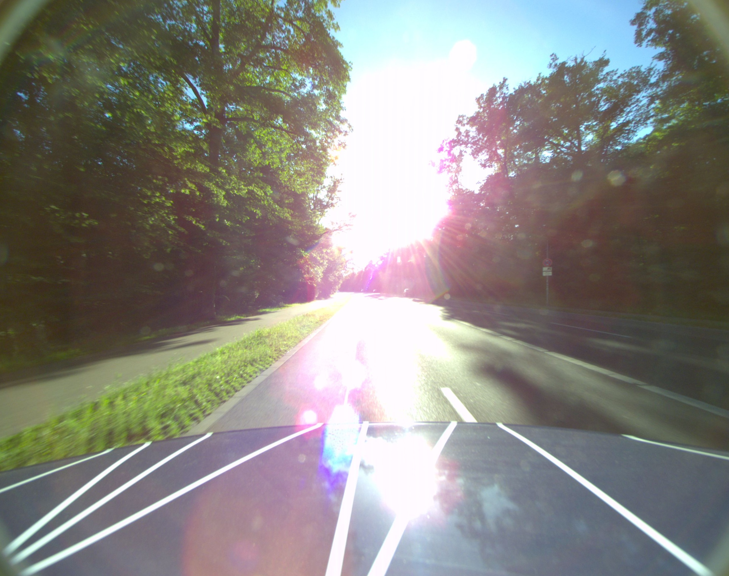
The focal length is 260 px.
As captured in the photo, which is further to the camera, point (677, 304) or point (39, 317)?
point (677, 304)

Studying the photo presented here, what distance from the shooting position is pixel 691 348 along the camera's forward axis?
6.20 m

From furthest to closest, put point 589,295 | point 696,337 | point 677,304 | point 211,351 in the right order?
1. point 589,295
2. point 677,304
3. point 696,337
4. point 211,351

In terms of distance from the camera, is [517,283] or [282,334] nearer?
[282,334]

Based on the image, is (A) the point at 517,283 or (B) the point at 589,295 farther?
(A) the point at 517,283

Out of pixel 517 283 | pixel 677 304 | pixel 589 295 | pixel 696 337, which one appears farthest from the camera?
pixel 517 283

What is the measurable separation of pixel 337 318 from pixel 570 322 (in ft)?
37.2

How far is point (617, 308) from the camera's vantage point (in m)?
15.7

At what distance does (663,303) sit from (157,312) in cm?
3117

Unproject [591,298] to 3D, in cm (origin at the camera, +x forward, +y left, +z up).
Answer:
(1886, -1658, -80)

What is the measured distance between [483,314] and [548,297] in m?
14.7

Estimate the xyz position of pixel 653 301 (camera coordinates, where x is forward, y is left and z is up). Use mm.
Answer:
(14818, -16583, -800)

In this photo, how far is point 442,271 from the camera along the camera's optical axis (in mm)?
53520

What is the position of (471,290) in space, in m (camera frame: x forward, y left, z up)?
(39.66, -16.31, -0.45)

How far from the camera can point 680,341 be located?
6.96m

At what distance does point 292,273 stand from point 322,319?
15.5 m

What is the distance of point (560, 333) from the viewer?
8.51 metres

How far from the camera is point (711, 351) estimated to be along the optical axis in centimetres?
590

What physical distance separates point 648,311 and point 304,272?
2588 centimetres

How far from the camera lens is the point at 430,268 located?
6474 cm

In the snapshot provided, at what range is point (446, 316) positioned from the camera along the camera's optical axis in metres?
14.7

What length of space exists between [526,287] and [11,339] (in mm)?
33608

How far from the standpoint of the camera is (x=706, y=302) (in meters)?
12.0
